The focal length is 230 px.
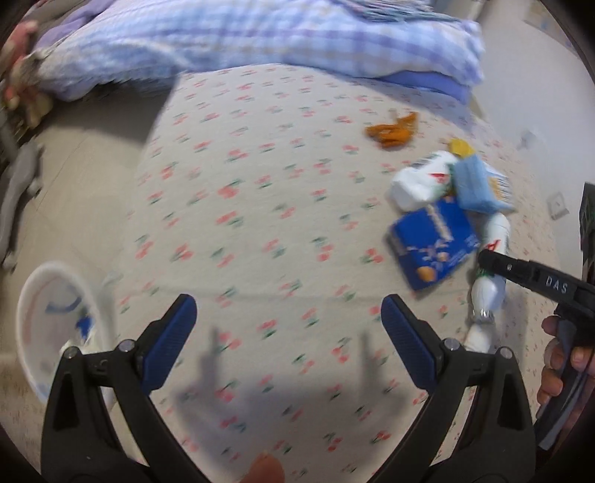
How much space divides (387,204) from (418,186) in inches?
1.37

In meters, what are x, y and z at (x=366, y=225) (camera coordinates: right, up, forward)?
(0.066, 0.007, 0.186)

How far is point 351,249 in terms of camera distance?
0.176 meters

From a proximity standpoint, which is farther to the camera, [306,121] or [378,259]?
[306,121]

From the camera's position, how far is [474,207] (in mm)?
158

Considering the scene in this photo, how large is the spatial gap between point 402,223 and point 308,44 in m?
0.280

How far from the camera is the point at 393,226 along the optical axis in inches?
6.50

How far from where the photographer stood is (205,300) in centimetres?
15.2

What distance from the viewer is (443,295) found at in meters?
0.168

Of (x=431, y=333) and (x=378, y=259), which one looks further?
(x=378, y=259)

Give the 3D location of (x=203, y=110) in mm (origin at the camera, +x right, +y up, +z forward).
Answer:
(-101, 146, 229)

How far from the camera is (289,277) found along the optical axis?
16.3 centimetres

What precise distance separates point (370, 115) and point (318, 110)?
0.069 meters

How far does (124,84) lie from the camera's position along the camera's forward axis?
2.215 feet

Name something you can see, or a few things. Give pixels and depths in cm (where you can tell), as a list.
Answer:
- cherry-print bed sheet [260, 193]: 18.7 cm
- blue checked quilt [260, 34]
- orange wrapper [394, 130]: 21.8 cm
- white bin [55, 326]
- bottle [491, 285]

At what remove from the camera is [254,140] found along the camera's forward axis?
0.208m

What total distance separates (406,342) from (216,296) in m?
0.125

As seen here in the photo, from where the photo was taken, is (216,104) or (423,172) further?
(216,104)
